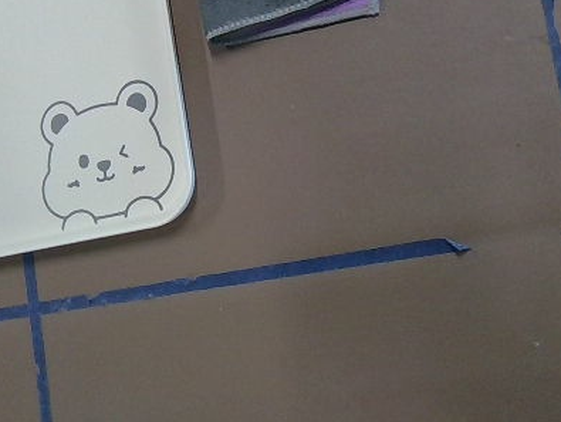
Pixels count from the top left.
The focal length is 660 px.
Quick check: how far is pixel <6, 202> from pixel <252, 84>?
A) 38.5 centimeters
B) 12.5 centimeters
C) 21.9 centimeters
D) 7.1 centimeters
C) 21.9 centimeters

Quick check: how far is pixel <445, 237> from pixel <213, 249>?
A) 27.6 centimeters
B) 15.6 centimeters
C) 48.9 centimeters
B) 15.6 centimeters

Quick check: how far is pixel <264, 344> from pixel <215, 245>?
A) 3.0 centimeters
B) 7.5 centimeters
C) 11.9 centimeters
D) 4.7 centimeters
B) 7.5 centimeters

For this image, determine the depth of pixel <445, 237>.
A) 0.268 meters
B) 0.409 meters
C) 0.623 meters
B) 0.409 meters

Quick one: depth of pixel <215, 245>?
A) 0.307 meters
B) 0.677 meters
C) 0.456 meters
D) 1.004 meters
C) 0.456 meters

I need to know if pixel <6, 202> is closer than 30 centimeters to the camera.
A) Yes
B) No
B) No

